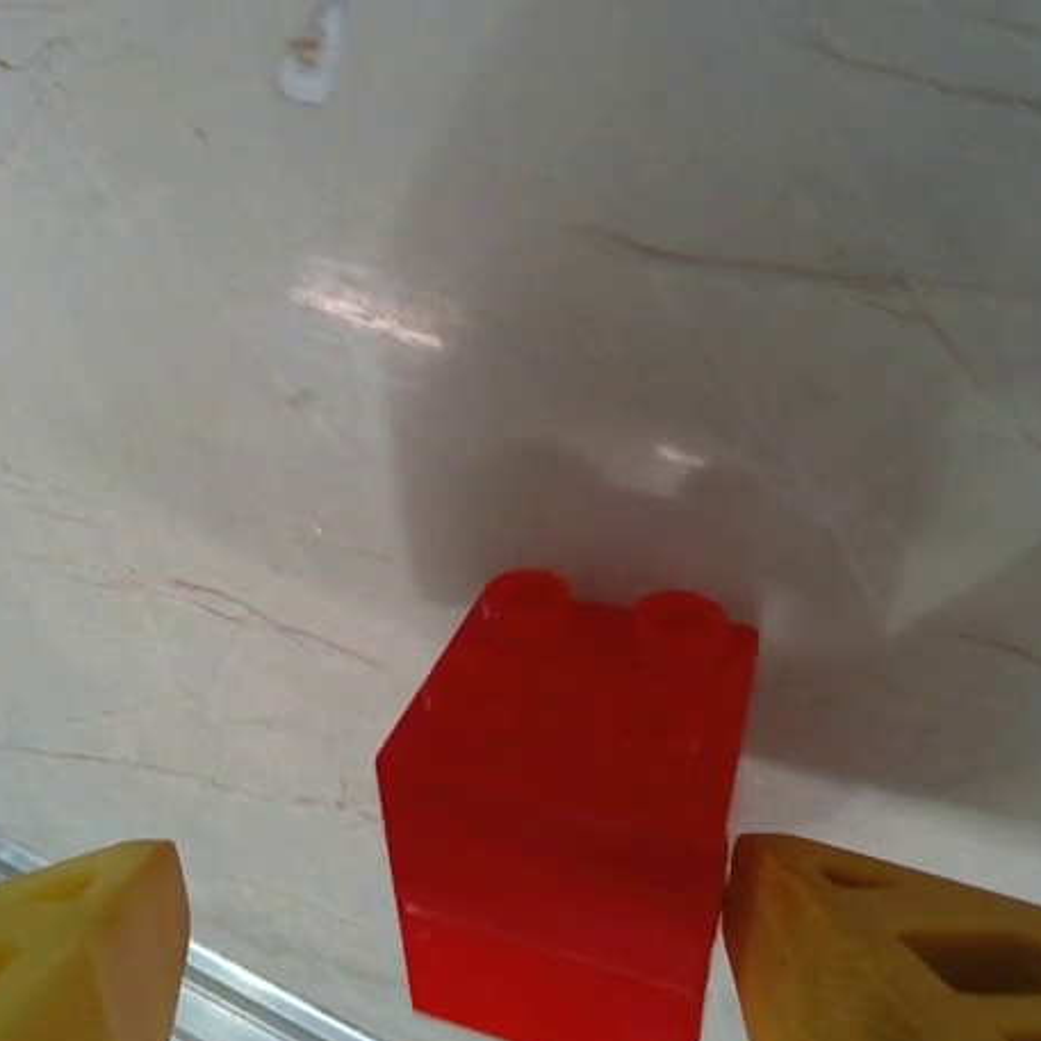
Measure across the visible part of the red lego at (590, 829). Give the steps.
True size ≈ 3.2 cm
Edge pixels: (381, 799), (726, 849)
Apparent size = √((726 − 381)² + (849 − 799)²) = 349 px
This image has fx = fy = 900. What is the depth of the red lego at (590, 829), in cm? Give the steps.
Distance = focal length × true size ÷ apparent size = 900 × 3.2 ÷ 349 = 8.3 cm
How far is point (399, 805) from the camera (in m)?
0.085
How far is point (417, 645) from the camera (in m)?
0.116
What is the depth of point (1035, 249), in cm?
7.0
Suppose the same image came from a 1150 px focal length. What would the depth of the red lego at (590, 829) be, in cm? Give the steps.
Distance = focal length × true size ÷ apparent size = 1150 × 3.2 ÷ 349 = 10.5 cm
